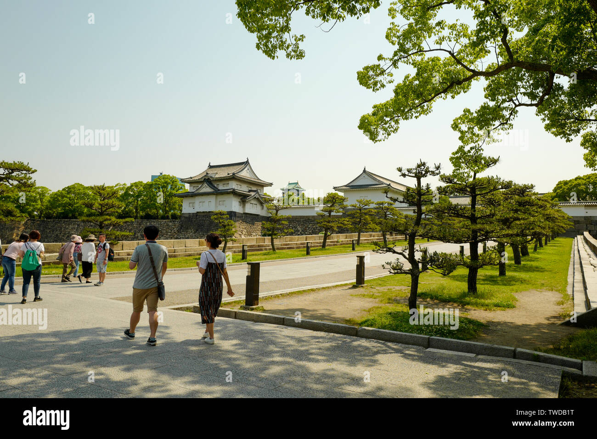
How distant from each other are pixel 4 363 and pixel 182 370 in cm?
211

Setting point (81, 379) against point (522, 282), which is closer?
point (81, 379)

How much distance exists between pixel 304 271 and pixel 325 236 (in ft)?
48.4

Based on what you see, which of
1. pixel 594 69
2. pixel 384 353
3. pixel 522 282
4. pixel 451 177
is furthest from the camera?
pixel 522 282

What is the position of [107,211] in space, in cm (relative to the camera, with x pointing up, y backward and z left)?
(51, -2216, 1151)

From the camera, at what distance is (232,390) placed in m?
3.71

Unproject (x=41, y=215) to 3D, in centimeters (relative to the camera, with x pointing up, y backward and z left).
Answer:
(56, -4691, 3279)

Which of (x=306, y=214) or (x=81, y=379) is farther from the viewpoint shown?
(x=306, y=214)

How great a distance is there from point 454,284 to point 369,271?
547 centimetres

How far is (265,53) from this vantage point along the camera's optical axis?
27.3 feet

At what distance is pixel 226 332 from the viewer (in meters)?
6.32

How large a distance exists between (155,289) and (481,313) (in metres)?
6.77

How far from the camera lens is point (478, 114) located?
9.05 metres

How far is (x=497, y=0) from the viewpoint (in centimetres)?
712

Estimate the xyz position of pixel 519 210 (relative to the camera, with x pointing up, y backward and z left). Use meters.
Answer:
(0.35, -14.28, -8.58)

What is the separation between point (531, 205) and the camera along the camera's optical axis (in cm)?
1634

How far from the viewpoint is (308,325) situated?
6953 mm

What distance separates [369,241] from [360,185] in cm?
1434

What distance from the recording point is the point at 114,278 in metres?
14.5

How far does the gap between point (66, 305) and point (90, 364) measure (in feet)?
16.4

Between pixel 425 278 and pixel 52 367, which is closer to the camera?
pixel 52 367

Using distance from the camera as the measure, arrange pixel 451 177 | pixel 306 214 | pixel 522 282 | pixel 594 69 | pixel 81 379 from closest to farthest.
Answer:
pixel 81 379 < pixel 594 69 < pixel 451 177 < pixel 522 282 < pixel 306 214

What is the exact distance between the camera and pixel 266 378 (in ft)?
13.5
